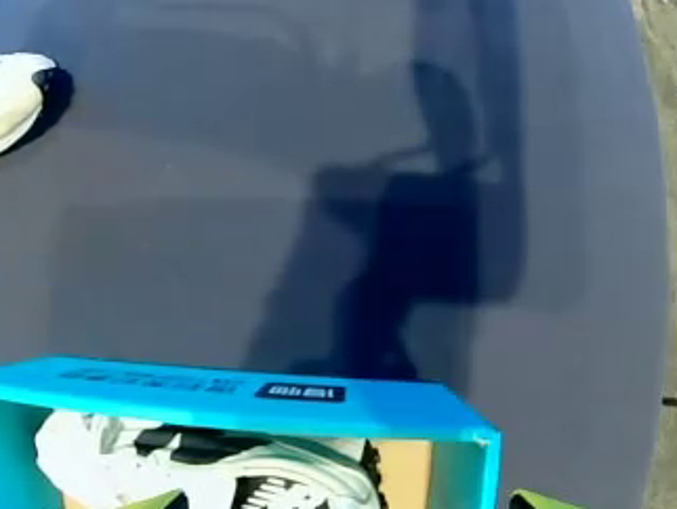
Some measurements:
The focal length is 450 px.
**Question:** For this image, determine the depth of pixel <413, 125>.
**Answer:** Pixel <413, 125> lies at roughly 37.3 cm from the camera.

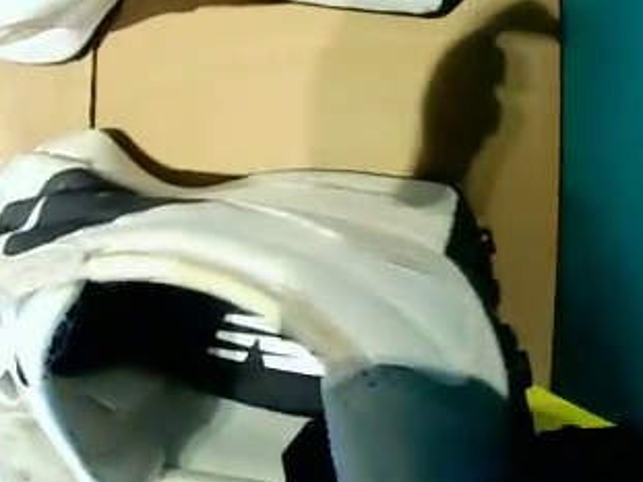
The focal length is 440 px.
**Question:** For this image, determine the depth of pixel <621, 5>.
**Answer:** Pixel <621, 5> lies at roughly 7.5 cm from the camera.

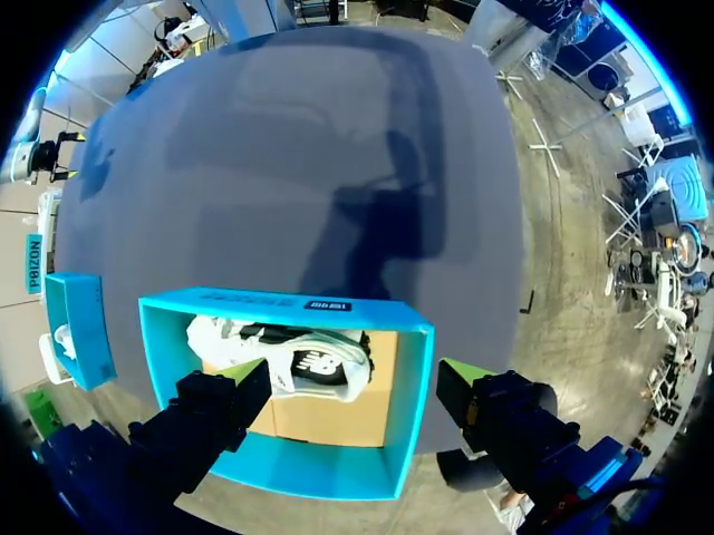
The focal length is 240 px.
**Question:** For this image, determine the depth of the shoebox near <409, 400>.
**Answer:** The shoebox near <409, 400> lies at roughly 25.2 cm from the camera.

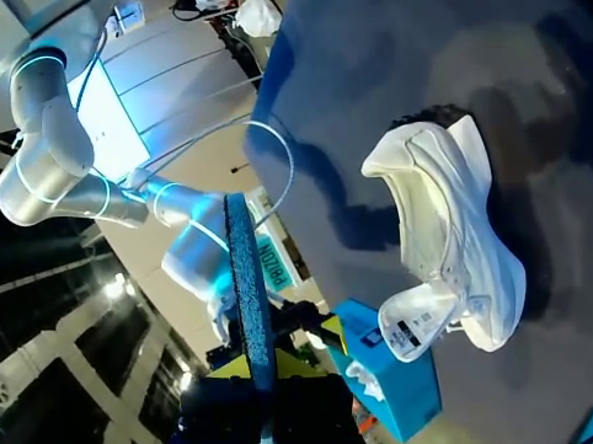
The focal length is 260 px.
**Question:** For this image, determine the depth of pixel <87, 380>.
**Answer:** Pixel <87, 380> lies at roughly 276.5 cm from the camera.

